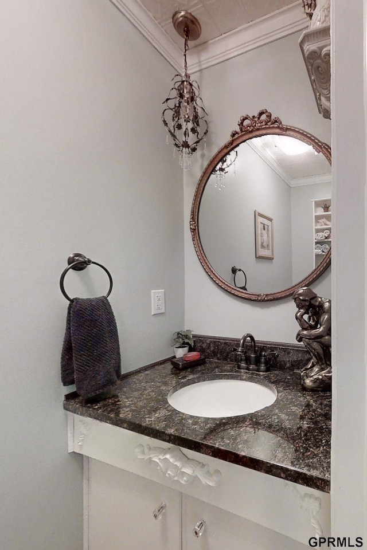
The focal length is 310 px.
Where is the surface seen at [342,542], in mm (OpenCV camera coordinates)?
(246, 416, 475)

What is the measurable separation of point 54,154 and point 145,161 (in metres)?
0.48

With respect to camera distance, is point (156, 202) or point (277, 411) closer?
point (277, 411)

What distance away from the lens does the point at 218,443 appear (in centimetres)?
72

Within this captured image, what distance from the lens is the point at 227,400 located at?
1229 mm

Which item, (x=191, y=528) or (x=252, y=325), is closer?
(x=191, y=528)

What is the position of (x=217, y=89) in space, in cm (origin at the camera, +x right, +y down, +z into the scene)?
(17, -94, 154)

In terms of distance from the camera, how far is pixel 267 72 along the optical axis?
140 centimetres

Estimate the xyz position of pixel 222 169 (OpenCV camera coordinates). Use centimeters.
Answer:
(19, -52, 150)

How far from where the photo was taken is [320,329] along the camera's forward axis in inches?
41.0

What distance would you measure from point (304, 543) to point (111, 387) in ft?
2.11

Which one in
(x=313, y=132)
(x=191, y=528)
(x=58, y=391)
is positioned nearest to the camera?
(x=191, y=528)

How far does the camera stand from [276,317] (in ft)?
4.48

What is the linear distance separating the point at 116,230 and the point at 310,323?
810mm

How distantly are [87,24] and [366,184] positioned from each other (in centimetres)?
118

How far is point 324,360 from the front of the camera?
1.06 meters

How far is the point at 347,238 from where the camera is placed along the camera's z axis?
47 cm

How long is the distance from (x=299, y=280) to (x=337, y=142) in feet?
2.93

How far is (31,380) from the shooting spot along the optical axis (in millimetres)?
901

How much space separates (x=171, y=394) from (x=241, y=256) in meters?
0.69

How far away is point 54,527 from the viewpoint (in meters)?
0.95

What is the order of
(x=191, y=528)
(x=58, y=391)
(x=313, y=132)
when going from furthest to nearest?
(x=313, y=132) > (x=58, y=391) > (x=191, y=528)

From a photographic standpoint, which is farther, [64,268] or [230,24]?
[230,24]
